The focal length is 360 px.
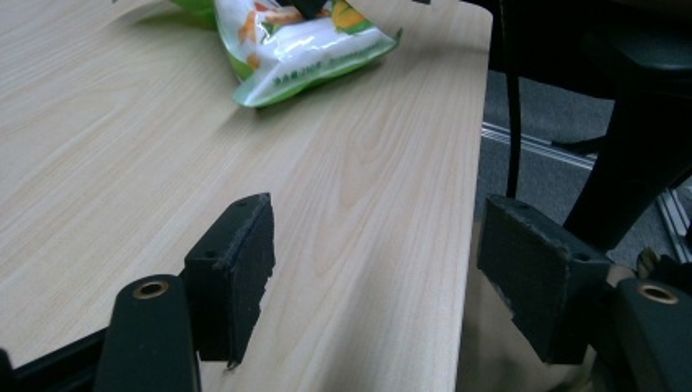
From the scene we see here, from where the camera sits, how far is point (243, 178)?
19.7 cm

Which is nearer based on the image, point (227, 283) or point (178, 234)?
point (227, 283)

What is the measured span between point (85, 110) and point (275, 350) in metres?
0.19

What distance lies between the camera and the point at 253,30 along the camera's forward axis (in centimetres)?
22.4

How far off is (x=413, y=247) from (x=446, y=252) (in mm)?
17

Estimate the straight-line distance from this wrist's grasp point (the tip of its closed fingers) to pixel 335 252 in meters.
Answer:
0.07

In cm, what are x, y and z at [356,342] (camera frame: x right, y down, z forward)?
(0.4, 6.1, 14.7)

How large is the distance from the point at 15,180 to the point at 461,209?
0.23 m

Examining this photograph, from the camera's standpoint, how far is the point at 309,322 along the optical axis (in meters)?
0.15

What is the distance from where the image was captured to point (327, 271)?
0.546 feet

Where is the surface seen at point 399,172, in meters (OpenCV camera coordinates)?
(0.032, -0.015, 0.215)

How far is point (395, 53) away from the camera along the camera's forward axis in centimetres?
31.1

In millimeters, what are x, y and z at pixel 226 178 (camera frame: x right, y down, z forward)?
(-66, -10, 196)

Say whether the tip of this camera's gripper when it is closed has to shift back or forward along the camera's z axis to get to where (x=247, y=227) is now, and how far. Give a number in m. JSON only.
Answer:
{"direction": "back", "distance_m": 0.031}

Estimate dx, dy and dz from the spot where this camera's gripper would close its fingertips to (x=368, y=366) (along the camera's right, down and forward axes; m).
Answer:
(-0.001, 0.061, 0.028)

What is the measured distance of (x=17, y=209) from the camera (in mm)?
168

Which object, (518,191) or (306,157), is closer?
(306,157)

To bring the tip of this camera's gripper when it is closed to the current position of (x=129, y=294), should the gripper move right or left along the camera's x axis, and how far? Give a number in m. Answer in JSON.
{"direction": "left", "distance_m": 0.050}

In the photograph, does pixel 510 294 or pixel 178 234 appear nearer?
pixel 510 294

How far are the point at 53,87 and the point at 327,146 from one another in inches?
7.18

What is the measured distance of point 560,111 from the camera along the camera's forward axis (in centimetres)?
142.2

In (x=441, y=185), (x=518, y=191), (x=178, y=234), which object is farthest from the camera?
(x=518, y=191)

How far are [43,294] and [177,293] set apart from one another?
124mm

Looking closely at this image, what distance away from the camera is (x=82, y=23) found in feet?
0.92

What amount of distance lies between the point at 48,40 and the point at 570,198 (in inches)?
49.76

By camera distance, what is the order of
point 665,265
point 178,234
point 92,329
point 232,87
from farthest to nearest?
1. point 665,265
2. point 232,87
3. point 178,234
4. point 92,329

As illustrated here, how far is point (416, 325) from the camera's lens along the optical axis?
0.506 feet
